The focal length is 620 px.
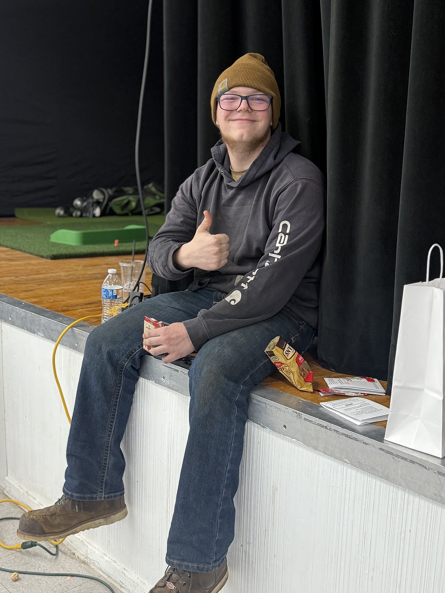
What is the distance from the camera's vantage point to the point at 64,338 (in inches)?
71.6

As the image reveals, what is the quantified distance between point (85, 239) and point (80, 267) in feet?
3.11

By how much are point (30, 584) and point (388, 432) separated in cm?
108

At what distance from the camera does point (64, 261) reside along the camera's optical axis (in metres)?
3.47

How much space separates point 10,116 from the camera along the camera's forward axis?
664cm

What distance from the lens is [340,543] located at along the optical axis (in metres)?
1.17

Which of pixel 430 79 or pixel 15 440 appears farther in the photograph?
pixel 15 440

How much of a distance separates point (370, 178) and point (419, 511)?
73 cm

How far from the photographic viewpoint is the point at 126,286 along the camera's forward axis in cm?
224

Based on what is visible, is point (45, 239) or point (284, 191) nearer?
point (284, 191)

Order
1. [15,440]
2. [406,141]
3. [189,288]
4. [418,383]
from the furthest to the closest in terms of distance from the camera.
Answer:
[15,440] → [189,288] → [406,141] → [418,383]

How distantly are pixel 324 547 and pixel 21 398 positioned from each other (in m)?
1.23

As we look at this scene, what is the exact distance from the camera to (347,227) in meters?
1.48

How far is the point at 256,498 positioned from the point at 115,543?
0.59 m

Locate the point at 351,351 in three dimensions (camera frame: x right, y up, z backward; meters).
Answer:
(0.31, -0.13, -1.51)

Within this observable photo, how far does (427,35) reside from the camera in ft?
3.89

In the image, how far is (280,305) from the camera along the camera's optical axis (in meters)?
1.48

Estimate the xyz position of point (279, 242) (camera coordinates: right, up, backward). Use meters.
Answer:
(0.14, 0.13, -1.47)

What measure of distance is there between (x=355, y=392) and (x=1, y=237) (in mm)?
3795

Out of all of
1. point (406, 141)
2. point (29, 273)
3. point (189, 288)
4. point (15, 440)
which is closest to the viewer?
point (406, 141)

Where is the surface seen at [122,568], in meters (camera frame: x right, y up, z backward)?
(-0.27, -0.74, -1.69)

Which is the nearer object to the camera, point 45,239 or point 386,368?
point 386,368

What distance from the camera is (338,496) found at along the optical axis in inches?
46.0
